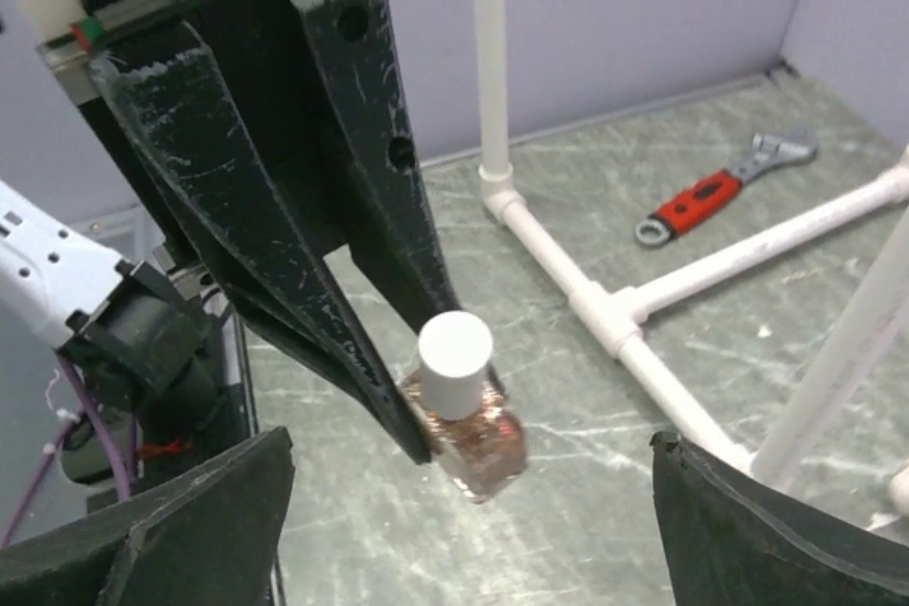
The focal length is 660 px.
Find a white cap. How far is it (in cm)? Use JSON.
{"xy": [455, 340], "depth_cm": 16.6}
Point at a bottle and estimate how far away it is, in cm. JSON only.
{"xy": [468, 420], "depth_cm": 18.3}
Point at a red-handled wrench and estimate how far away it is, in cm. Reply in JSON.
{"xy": [776, 150], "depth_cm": 69.4}
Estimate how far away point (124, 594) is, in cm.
8.4
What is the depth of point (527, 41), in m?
0.713
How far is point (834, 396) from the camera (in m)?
0.344
